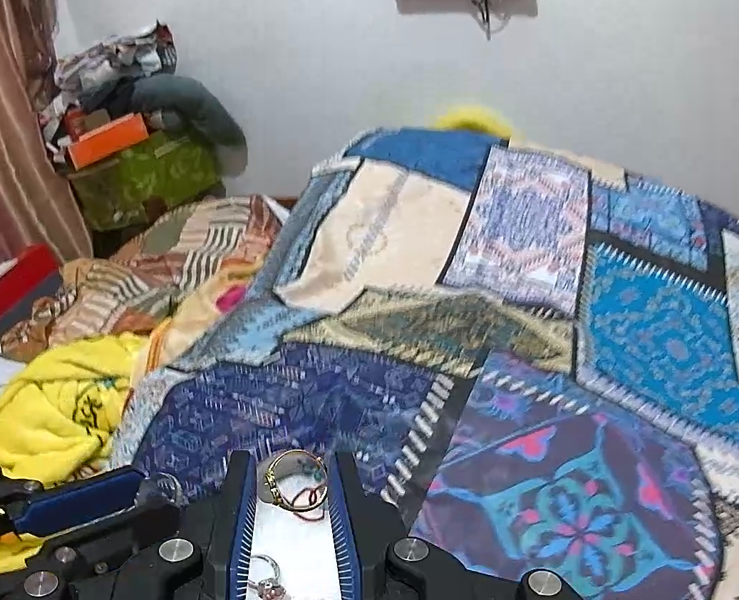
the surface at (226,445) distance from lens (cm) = 26.0
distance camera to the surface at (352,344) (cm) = 32.2
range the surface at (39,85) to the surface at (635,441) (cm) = 221.6
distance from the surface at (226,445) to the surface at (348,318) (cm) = 19.7
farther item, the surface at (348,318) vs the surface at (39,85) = surface at (39,85)
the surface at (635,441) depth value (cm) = 24.0
